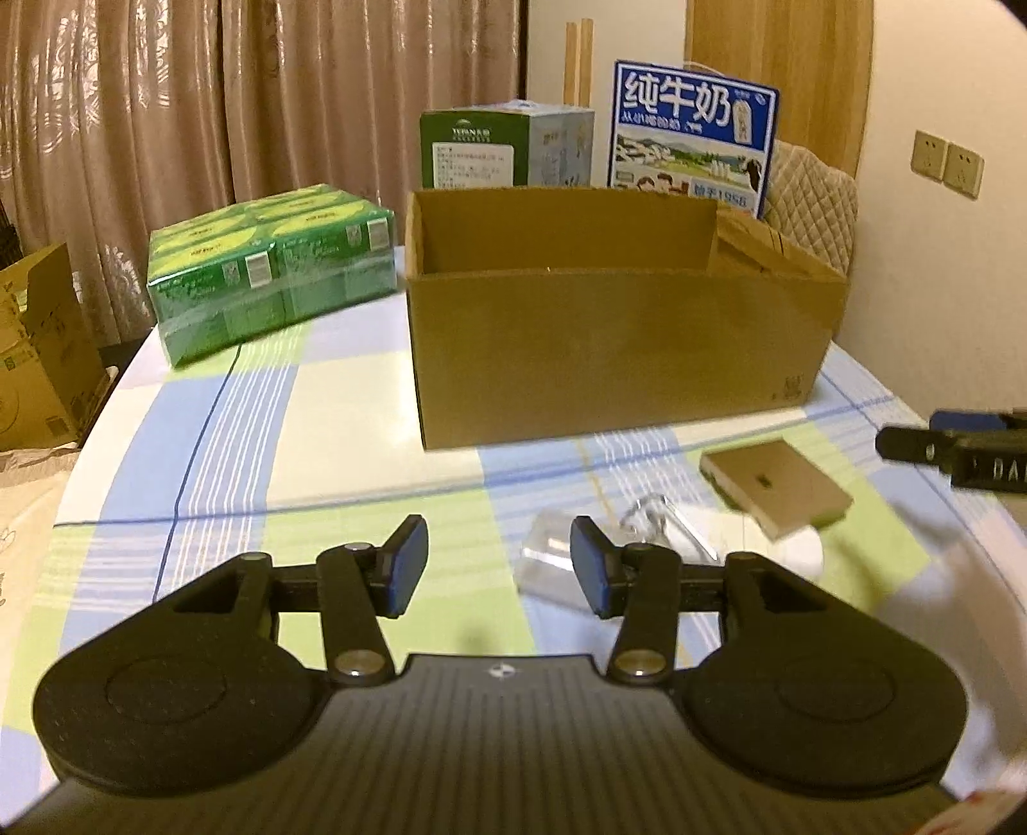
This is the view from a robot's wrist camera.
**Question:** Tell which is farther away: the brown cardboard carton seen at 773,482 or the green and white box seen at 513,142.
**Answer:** green and white box

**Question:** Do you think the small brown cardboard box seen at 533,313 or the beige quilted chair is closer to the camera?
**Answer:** small brown cardboard box

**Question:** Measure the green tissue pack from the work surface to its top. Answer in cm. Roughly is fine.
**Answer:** 10

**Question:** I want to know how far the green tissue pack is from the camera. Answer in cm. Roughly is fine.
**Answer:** 39

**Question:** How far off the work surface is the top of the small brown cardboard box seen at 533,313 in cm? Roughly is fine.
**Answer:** 13

